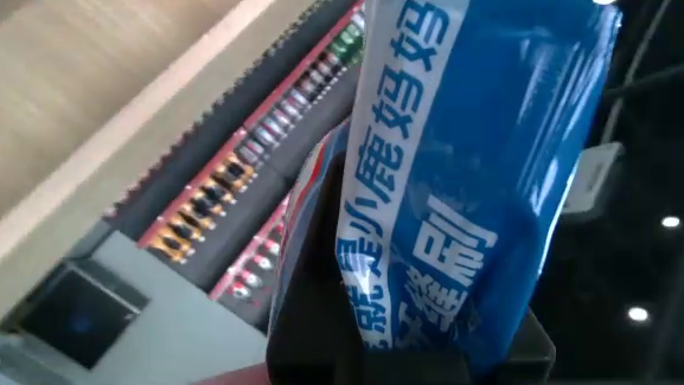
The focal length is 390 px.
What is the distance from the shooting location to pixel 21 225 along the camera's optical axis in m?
0.364

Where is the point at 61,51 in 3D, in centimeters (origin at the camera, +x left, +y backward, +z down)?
(37.0, -50.6, -18.6)

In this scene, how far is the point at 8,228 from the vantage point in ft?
1.173

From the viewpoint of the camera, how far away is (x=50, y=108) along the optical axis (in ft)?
1.628

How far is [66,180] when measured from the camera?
381mm

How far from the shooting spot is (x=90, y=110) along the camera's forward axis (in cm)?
51.4

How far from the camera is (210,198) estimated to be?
214.8 cm

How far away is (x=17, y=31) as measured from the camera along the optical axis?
0.494m

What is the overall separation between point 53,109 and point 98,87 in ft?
0.199

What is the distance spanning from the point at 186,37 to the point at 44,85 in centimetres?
19.4

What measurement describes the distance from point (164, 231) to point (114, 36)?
5.524ft

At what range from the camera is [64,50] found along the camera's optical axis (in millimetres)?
507

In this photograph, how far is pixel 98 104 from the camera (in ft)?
1.699

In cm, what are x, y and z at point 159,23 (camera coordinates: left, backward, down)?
(26.6, -55.7, -24.7)

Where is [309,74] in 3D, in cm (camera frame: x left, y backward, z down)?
(21.3, -256.2, -79.3)
